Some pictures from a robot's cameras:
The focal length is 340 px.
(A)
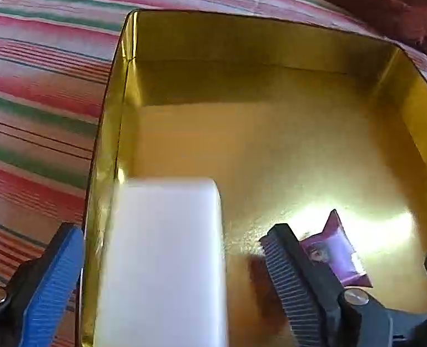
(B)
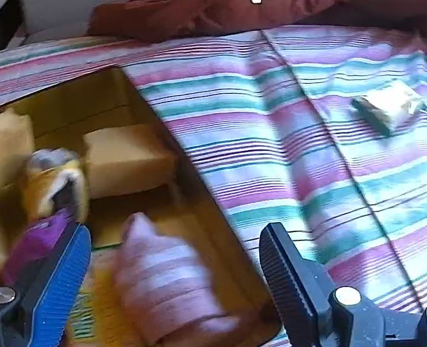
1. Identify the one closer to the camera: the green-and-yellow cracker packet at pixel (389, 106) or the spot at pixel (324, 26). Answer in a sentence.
The green-and-yellow cracker packet at pixel (389, 106) and the spot at pixel (324, 26) differ in depth, and the closer of them is the green-and-yellow cracker packet at pixel (389, 106).
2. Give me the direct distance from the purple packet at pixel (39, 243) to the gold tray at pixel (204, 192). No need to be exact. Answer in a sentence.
The segment joining the purple packet at pixel (39, 243) and the gold tray at pixel (204, 192) has a length of 0.11 m.
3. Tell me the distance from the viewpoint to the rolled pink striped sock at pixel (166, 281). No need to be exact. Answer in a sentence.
In this image, the depth of the rolled pink striped sock at pixel (166, 281) is roughly 0.18 m.
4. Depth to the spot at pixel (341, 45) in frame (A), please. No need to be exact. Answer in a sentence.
The camera is separated from the spot at pixel (341, 45) in frame (A) by 0.30 m.
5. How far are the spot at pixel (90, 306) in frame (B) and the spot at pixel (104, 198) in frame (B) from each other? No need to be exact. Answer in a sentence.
The segment joining the spot at pixel (90, 306) in frame (B) and the spot at pixel (104, 198) in frame (B) has a length of 0.10 m.
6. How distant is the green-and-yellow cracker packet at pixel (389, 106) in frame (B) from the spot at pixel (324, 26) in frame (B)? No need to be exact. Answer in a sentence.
Going straight from the spot at pixel (324, 26) in frame (B) to the green-and-yellow cracker packet at pixel (389, 106) in frame (B) covers 0.22 m.
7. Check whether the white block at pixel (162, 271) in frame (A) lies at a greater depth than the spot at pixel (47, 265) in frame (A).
Yes.
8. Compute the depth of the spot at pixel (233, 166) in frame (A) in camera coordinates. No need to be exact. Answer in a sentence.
Along the camera's viewing axis, the spot at pixel (233, 166) in frame (A) is 0.24 m out.
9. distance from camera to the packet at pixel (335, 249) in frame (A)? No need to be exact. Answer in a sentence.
The camera is separated from the packet at pixel (335, 249) in frame (A) by 0.19 m.
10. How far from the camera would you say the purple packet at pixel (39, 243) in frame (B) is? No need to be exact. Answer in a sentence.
Measured from the camera, the purple packet at pixel (39, 243) in frame (B) is 0.17 m away.
